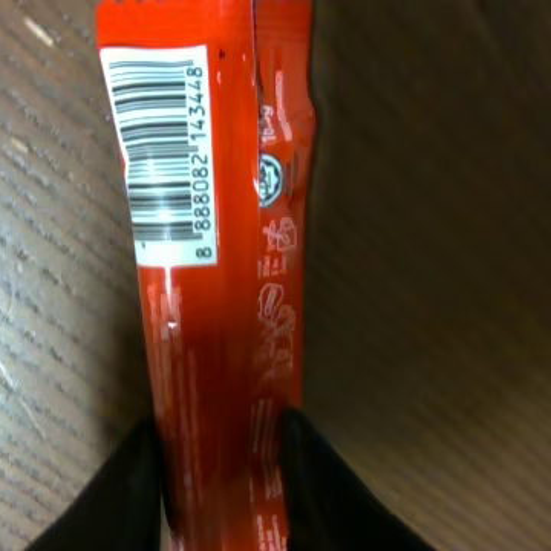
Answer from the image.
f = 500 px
> Teleop here, how wide is the white printed label so I can set the jaws?
approx. 1.3 centimetres
> Give me the direct distance from the packet at column 205, row 58 to the white printed label at column 158, row 86.
approx. 0.8 centimetres
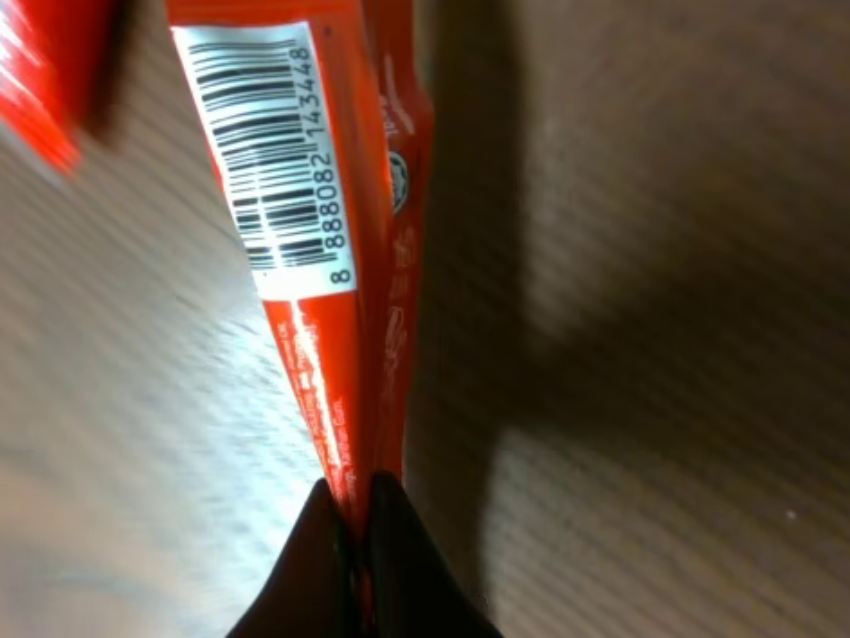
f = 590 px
> Give me the direct distance from the white printed label at column 251, row 63 to the packet at column 283, row 49.
approx. 0.4 centimetres
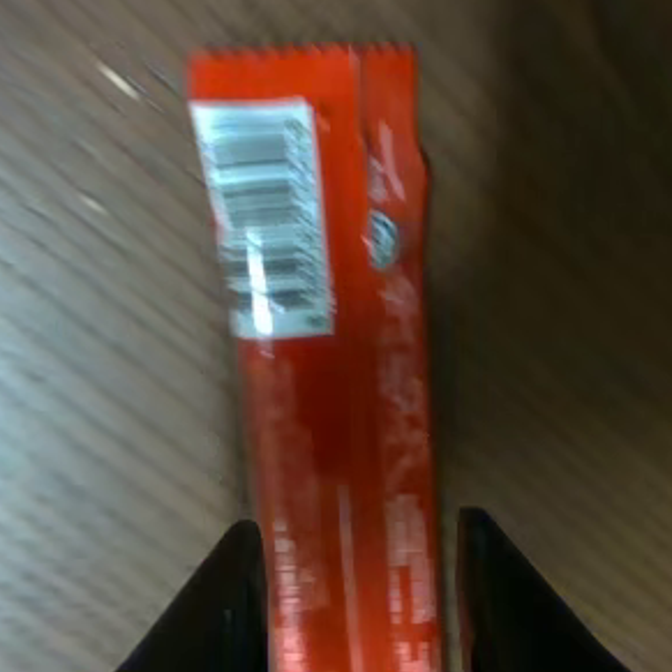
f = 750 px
> Give me the direct distance from the red stick packet at column 305, row 112 to the white printed label at column 259, row 144.
approx. 0.7 centimetres
